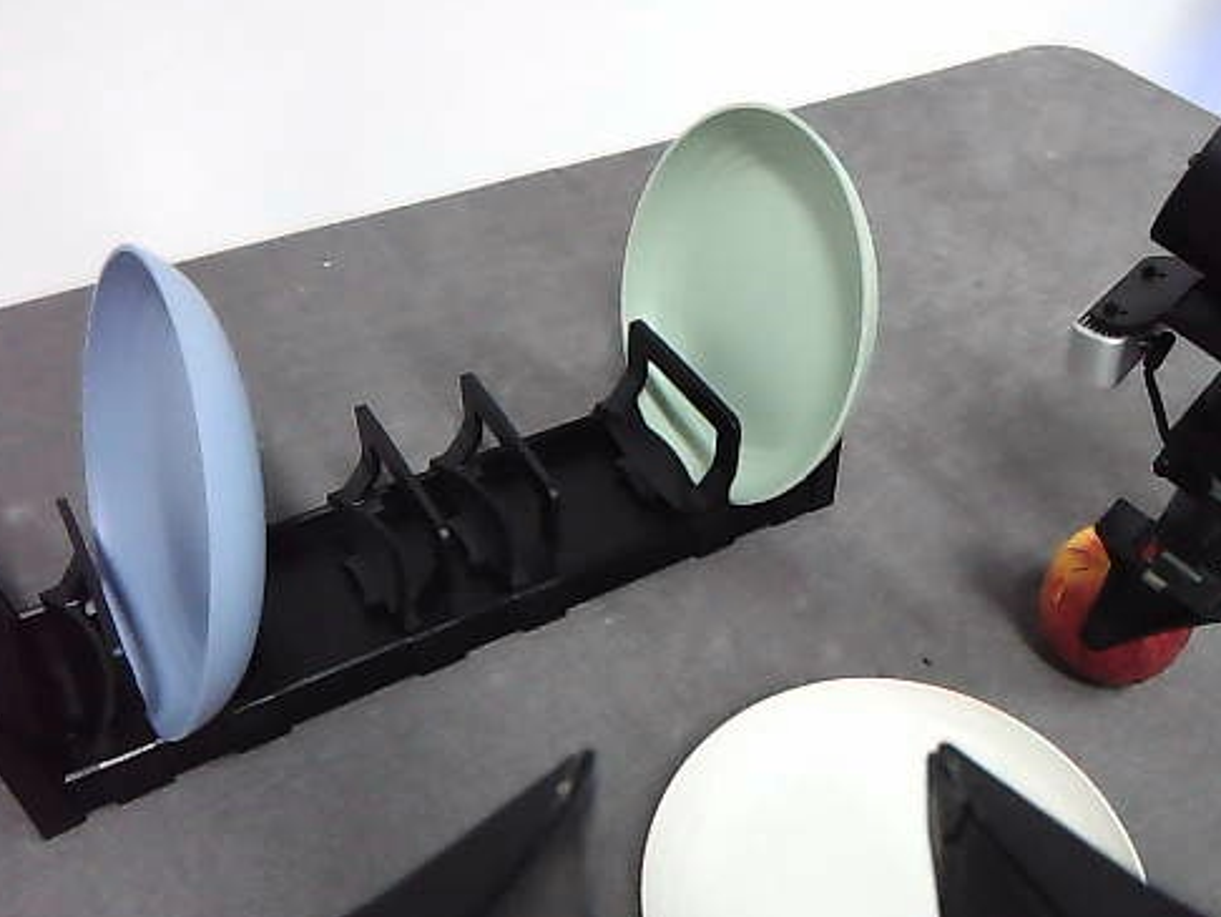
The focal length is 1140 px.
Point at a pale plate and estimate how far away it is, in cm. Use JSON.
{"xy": [139, 345], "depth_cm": 50.1}
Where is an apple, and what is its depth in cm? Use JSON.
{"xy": [1079, 571], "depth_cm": 53.5}
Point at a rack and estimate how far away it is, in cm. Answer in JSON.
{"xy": [413, 566], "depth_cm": 55.6}
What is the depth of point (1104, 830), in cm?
49.1
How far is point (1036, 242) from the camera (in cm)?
84.9
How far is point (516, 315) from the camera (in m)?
0.748
